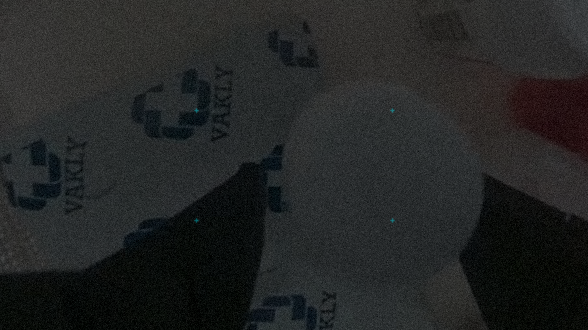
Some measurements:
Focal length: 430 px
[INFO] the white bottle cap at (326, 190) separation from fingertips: 3.7 cm
